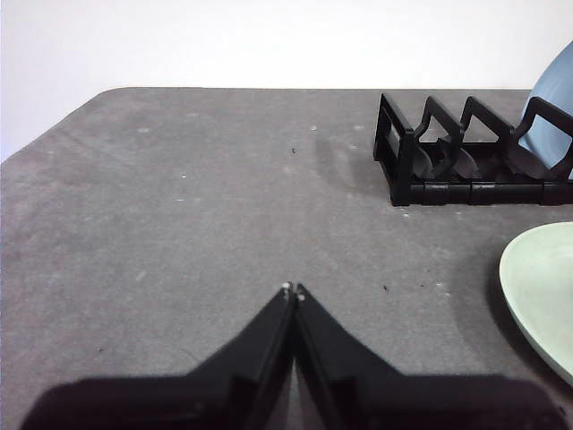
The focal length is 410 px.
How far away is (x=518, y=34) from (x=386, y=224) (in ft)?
1.800

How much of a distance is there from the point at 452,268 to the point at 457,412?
29.3 centimetres

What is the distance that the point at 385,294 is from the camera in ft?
0.980

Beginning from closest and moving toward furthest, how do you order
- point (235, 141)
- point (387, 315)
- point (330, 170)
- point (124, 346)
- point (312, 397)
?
point (312, 397)
point (124, 346)
point (387, 315)
point (330, 170)
point (235, 141)

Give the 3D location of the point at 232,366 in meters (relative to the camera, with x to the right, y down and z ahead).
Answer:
(-0.012, 0.030, 0.082)

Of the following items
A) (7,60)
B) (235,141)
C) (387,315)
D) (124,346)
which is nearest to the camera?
(124,346)

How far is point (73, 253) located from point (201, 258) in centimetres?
10.5

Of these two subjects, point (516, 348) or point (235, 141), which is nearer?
point (516, 348)

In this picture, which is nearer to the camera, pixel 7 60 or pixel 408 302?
pixel 408 302

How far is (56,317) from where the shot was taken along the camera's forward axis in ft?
0.907

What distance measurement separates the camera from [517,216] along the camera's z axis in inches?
15.31

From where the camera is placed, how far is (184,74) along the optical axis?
73.7 centimetres

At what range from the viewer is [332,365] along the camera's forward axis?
82mm

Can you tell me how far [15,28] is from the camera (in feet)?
2.263

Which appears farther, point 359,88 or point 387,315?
point 359,88

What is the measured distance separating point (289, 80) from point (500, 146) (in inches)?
15.83

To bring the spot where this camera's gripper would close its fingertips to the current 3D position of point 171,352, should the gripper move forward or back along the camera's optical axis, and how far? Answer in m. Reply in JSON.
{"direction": "forward", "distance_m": 0.121}

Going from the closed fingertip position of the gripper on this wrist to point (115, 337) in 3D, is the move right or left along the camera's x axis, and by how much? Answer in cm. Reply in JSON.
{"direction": "left", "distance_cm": 11.5}

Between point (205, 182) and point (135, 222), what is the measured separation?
9.3 cm

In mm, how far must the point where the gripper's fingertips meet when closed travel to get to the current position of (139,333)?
174

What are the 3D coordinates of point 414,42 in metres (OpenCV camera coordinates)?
(0.212, -0.302, 0.712)

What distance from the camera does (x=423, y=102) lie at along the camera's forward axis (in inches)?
26.81

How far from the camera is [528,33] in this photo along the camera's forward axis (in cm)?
70.1

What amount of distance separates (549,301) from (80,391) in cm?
32.1

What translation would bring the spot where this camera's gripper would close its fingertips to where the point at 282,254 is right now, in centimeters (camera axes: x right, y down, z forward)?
(-0.9, 0.5, 20.3)

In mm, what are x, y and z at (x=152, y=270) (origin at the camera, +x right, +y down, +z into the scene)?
(-110, 42, 319)

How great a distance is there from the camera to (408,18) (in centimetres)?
69.1
